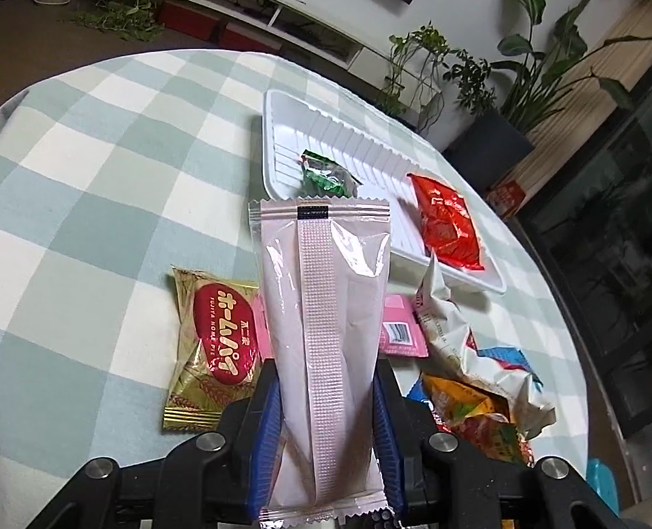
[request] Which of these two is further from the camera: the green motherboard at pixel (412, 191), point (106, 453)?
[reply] not visible
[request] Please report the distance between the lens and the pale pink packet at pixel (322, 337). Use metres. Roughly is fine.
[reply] 0.11 m
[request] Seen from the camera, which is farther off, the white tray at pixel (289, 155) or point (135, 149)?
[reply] the white tray at pixel (289, 155)
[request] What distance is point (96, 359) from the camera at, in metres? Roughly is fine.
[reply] 0.16 m
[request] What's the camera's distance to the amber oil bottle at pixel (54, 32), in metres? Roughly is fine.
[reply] not found
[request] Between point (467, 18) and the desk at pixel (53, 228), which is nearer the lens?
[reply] the desk at pixel (53, 228)
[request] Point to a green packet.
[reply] (326, 176)
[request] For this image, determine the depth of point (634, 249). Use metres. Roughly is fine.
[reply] 2.35 m
